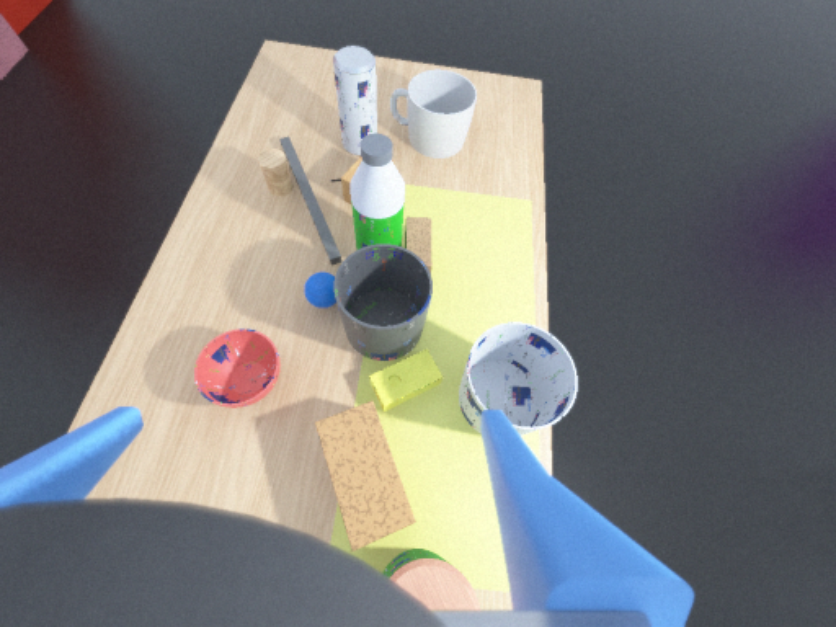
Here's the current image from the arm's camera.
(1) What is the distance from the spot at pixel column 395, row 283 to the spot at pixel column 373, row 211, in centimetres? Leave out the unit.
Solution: 9.9
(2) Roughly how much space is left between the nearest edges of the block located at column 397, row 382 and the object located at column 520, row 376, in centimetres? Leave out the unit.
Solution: 2.0
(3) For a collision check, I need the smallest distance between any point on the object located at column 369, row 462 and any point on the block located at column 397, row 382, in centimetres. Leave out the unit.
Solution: 1.0
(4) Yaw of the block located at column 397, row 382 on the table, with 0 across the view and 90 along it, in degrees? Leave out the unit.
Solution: 28
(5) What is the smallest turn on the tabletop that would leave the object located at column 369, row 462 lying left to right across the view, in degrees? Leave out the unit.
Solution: 68
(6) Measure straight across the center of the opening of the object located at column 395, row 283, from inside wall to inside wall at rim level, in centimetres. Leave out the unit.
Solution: 9.3
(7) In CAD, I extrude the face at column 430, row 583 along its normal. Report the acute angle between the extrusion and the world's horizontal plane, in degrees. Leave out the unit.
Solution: 90
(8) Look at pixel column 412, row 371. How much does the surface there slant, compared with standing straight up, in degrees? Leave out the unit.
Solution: 90
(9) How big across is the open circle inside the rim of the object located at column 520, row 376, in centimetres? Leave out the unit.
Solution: 10.0
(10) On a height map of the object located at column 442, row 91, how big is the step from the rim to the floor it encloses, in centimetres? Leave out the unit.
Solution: 7.6
